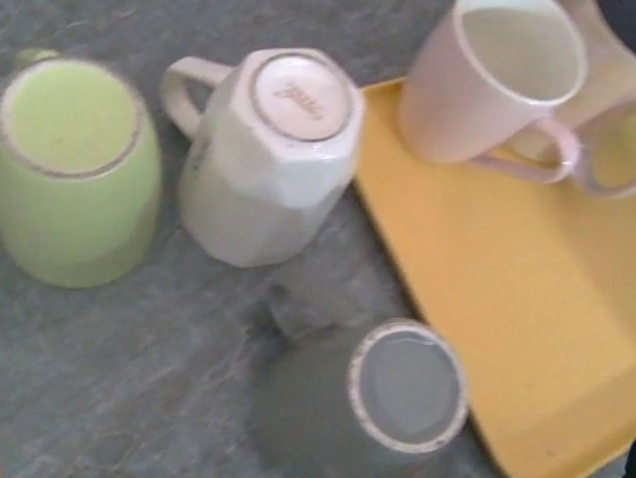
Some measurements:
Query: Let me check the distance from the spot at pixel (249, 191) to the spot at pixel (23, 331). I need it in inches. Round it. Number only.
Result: 5
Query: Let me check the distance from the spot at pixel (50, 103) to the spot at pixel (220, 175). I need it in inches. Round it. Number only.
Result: 3
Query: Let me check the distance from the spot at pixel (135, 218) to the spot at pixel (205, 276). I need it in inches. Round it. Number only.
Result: 3
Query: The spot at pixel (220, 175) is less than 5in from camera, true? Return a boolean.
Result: false
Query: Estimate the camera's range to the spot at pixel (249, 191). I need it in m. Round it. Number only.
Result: 0.28
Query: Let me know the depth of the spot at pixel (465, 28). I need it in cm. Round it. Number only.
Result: 37
